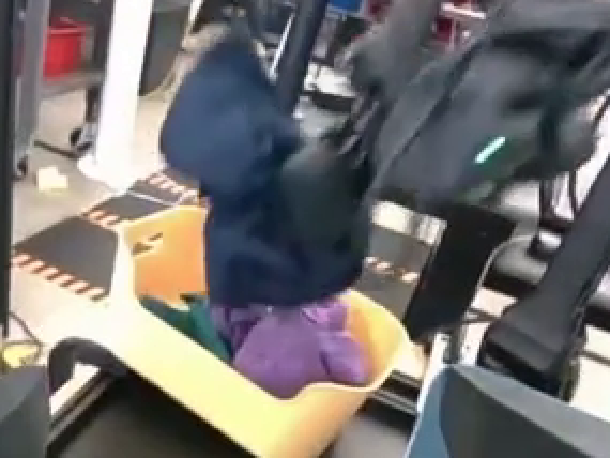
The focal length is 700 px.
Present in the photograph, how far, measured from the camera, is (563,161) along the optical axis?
442 millimetres

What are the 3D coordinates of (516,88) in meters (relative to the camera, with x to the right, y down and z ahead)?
(0.112, -0.075, 0.406)

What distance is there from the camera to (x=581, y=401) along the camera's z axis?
2.56m

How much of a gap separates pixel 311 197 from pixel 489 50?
0.15 metres

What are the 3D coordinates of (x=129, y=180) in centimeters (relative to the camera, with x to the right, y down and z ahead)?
(-82.2, -22.5, 317.2)

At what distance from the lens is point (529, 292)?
2.255 feet

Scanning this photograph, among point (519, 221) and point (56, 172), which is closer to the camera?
point (519, 221)

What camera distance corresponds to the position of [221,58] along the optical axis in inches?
20.91

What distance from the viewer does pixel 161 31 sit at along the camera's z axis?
394.6cm

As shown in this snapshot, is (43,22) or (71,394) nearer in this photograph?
(71,394)

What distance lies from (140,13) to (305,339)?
8.924 feet

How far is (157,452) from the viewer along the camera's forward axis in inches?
23.44

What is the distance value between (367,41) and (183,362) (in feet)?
0.98

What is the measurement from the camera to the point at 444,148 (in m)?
0.40

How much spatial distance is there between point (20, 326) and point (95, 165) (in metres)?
1.35

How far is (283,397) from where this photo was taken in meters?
0.59

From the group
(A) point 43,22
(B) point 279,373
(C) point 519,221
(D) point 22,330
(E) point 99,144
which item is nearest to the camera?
(B) point 279,373

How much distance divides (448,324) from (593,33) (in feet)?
2.12

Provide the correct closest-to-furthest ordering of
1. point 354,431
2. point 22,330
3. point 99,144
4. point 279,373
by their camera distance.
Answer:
point 279,373 < point 354,431 < point 22,330 < point 99,144

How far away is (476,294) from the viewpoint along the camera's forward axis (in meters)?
1.03

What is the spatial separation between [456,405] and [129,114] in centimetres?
321.0

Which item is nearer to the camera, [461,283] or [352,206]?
[352,206]

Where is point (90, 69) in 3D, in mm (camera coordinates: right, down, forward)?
(-1008, -752, 3189)
